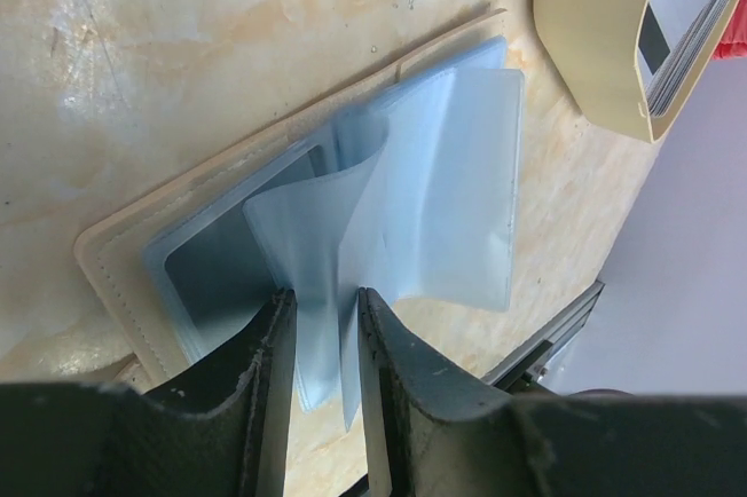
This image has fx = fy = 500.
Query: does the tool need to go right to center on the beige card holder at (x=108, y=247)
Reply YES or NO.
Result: NO.
